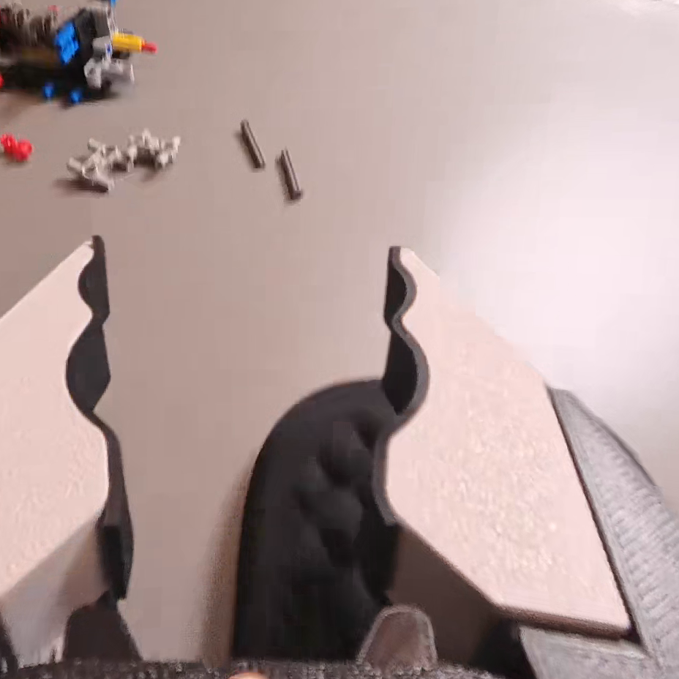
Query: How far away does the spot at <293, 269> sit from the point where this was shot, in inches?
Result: About 9.7 in.
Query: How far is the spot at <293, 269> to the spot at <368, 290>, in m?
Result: About 0.032 m.
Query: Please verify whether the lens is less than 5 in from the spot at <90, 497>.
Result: Yes.
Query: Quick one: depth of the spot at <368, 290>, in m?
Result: About 0.244 m.
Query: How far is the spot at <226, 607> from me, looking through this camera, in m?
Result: About 0.176 m.
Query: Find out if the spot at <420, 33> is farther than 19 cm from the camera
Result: Yes.
